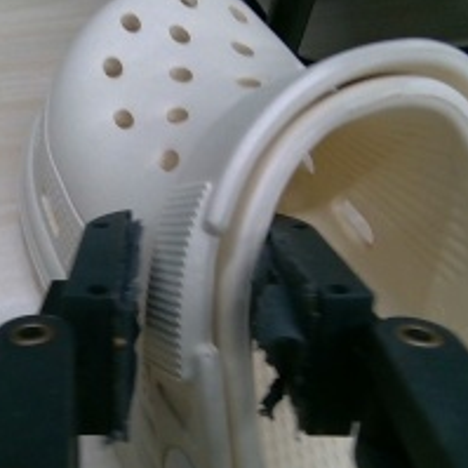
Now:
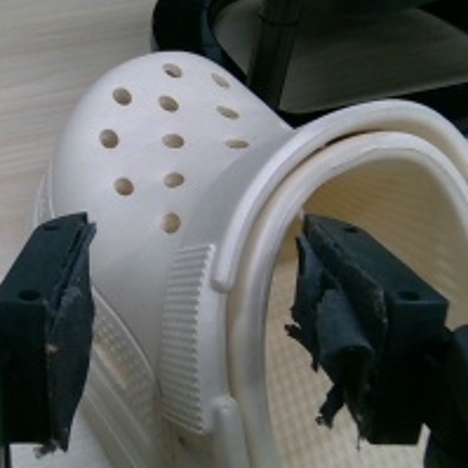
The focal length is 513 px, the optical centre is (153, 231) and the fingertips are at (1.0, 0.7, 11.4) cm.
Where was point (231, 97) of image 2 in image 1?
[248, 33]
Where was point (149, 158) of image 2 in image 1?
[153, 91]
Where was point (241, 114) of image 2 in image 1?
[256, 51]
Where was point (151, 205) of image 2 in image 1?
[151, 140]
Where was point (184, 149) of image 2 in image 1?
[191, 84]
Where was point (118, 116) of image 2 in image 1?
[125, 44]
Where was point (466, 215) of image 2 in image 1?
out of view
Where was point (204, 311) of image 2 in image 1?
[193, 254]
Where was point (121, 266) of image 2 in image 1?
[114, 202]
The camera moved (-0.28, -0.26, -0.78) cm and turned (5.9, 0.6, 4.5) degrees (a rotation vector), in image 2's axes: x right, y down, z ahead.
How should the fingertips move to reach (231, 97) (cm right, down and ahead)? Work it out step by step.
Same point in image 1: (248, 33)
Lens distortion: small, but there's too little parallax to triangulate reliably
Depth ~ 19.1 cm
Right of the camera = (x - centre x) * depth / focal length = (231 - 153) * 19.1 / 513 = 2.9 cm
Down from the camera = (y - centre y) * depth / focal length = (97 - 231) * 19.1 / 513 = -5.0 cm
Offset = (right, down, depth) - fingertips = (2.9, -5.0, 19.1) - (1.0, 0.7, 11.4) = (1.9, -5.7, 7.7) cm
Is that point where the fingertips would close? no
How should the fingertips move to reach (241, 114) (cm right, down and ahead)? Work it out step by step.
Same point in image 1: (256, 51)
Lens distortion: small, but there's too little parallax to triangulate reliably
Depth ~ 18.5 cm
Right of the camera = (x - centre x) * depth / focal length = (241 - 153) * 18.5 / 513 = 3.2 cm
Down from the camera = (y - centre y) * depth / focal length = (114 - 231) * 18.5 / 513 = -4.2 cm
Offset = (right, down, depth) - fingertips = (3.2, -4.2, 18.5) - (1.0, 0.7, 11.4) = (2.2, -4.9, 7.1) cm
Is that point where the fingertips would close? no
